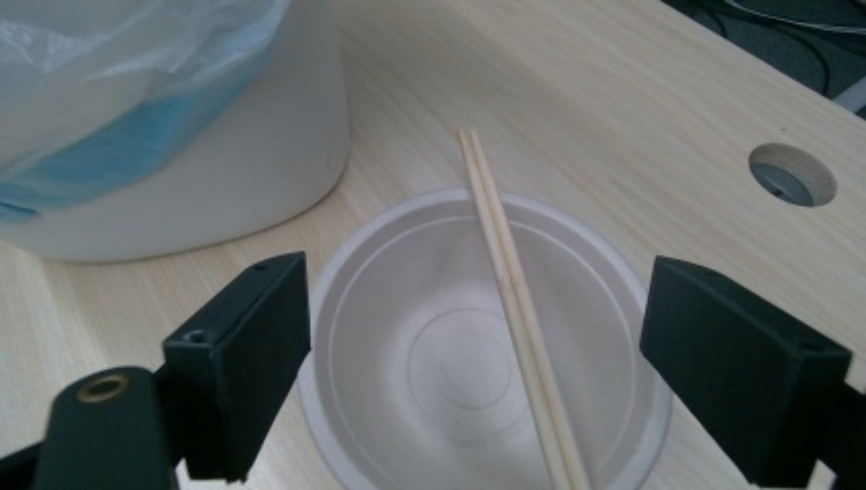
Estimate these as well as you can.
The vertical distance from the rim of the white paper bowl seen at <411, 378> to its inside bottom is 0.045 meters.
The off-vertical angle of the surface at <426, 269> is 28°.
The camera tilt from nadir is 32°.
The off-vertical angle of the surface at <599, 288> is 30°.
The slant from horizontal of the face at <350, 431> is 68°.
